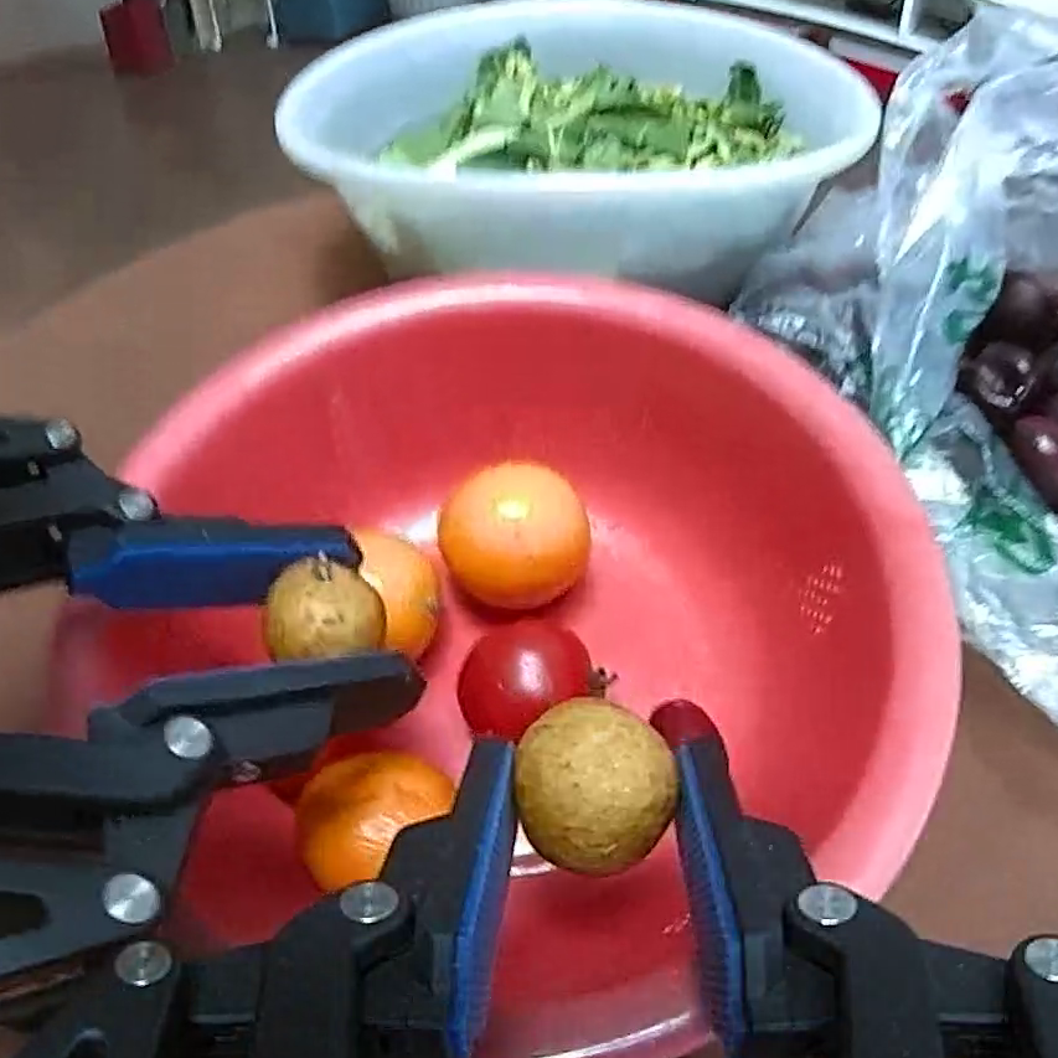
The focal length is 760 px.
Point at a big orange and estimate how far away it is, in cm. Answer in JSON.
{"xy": [511, 522], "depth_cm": 18.4}
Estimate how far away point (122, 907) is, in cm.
7.7
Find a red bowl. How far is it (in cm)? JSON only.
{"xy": [765, 578], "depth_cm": 19.1}
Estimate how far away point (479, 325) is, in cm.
20.1
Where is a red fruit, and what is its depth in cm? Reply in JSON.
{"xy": [525, 669], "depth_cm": 16.9}
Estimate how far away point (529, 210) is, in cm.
19.5
